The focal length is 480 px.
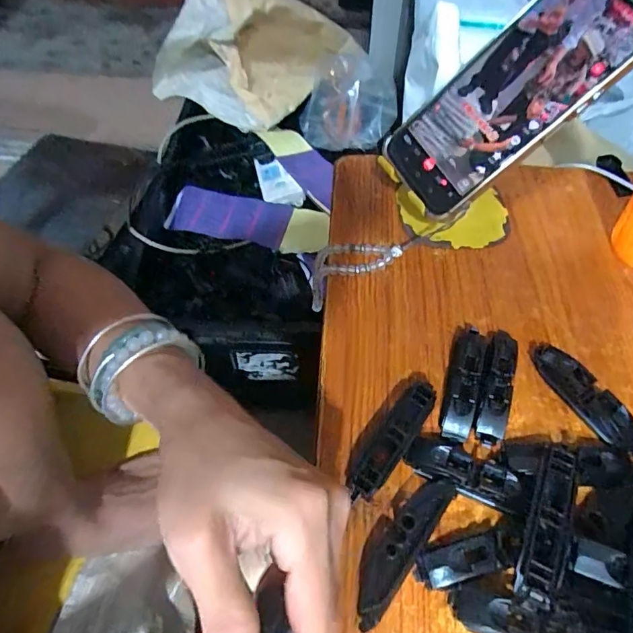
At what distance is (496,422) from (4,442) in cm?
25.9

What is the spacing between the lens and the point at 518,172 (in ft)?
1.38

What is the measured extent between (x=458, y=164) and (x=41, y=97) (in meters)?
1.80

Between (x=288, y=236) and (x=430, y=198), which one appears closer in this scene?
(x=430, y=198)

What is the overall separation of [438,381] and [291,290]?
0.44 meters

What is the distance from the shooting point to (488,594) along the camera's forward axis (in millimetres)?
232

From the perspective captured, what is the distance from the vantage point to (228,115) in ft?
3.08

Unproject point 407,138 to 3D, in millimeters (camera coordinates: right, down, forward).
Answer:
(68, -131, 344)

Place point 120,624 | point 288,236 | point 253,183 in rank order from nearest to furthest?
point 120,624, point 288,236, point 253,183

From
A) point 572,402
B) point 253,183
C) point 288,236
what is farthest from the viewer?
point 253,183

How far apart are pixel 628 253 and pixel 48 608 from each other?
556 millimetres

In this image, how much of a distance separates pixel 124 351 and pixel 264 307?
1.556ft

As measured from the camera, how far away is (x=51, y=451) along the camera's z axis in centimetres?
30.4

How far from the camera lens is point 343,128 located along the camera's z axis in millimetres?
939

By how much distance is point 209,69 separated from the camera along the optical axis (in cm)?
99.6

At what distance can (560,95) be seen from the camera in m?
0.29

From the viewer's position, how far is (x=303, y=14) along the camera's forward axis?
3.105 feet

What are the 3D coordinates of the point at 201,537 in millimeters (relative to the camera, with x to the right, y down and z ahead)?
(-41, 79, 180)

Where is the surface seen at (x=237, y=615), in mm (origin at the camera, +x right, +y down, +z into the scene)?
(-27, 104, 174)

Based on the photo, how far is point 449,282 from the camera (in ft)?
1.18

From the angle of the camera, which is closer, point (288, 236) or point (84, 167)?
point (288, 236)

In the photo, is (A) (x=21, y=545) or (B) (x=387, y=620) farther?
(A) (x=21, y=545)

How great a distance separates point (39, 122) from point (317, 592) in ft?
6.12
